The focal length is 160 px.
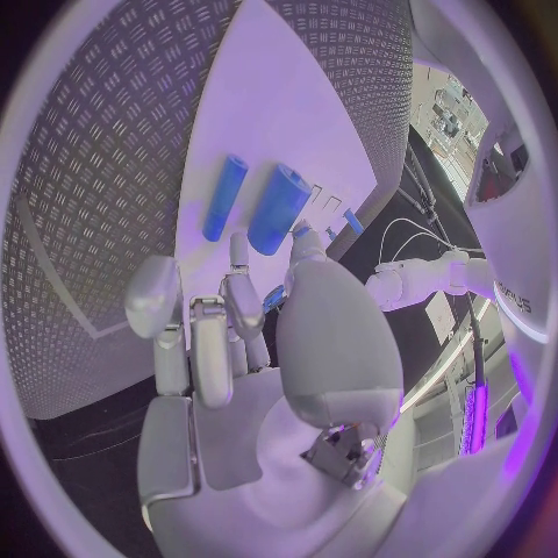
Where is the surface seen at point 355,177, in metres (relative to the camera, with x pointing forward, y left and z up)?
(0.202, -0.124, 0.123)

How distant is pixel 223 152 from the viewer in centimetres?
7.8

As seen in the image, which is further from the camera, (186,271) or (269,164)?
(186,271)

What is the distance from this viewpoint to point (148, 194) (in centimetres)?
6.9

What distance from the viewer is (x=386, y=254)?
686mm

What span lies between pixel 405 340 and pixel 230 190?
124.1cm

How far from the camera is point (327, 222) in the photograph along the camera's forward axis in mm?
248

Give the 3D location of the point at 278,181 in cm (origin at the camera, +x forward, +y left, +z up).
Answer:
(10.1, -0.3, 5.4)

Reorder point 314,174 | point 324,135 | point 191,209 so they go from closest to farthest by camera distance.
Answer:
point 191,209 < point 324,135 < point 314,174

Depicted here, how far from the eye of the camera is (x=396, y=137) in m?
0.186

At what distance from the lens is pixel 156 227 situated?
0.287 ft

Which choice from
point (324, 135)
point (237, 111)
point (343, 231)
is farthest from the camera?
point (343, 231)

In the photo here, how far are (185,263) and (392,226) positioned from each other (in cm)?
87.9

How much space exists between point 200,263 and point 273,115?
4.42 inches

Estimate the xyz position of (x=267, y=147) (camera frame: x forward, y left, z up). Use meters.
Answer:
(0.093, 0.004, 0.071)

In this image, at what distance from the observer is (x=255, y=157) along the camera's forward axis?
0.306 ft

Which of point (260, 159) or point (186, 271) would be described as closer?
point (260, 159)

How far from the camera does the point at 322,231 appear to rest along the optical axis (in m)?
0.262

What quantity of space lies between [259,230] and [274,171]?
3.9 centimetres

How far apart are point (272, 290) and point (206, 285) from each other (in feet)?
0.684

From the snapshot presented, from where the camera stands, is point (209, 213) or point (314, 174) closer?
point (209, 213)

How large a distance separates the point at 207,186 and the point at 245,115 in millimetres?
41

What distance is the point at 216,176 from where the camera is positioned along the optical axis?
0.284 ft
